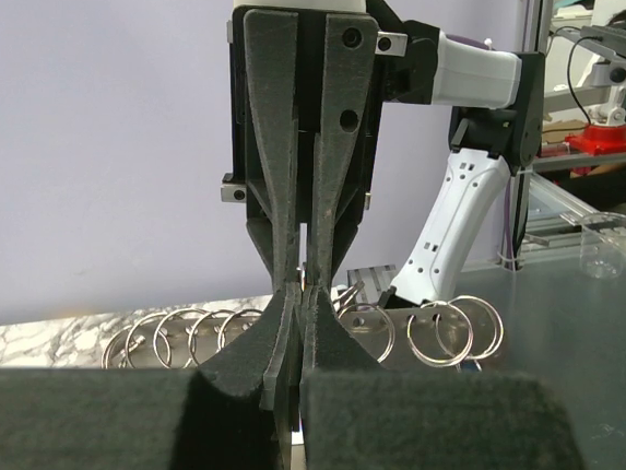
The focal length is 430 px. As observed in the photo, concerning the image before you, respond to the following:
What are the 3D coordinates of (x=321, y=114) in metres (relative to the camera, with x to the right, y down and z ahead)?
(0.004, -0.049, 0.177)

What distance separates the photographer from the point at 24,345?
2.399 feet

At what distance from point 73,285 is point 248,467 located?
866mm

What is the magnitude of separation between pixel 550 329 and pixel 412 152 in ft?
1.147

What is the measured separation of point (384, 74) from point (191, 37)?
19.97 inches

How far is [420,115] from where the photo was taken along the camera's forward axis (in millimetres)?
692

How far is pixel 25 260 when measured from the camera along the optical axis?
774 mm

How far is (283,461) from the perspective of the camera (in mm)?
72

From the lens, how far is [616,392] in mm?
512

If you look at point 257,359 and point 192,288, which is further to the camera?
point 192,288

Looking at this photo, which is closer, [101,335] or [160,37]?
[160,37]

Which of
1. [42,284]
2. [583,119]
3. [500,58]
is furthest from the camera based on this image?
[583,119]

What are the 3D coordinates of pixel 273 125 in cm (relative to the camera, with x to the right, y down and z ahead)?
(-1.6, -4.4, 17.5)

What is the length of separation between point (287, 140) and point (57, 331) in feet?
2.490

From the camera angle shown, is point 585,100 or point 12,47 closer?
point 12,47

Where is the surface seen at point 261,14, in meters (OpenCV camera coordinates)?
(-0.020, -0.086, 0.169)

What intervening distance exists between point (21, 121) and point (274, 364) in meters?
0.761

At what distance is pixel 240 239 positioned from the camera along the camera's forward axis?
77.3 cm

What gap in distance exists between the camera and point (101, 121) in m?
0.672

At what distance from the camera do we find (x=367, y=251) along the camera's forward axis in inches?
31.62

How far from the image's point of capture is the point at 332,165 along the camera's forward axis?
0.172 m

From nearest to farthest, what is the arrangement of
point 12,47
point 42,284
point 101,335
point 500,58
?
point 500,58, point 12,47, point 101,335, point 42,284

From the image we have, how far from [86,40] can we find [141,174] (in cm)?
20.5
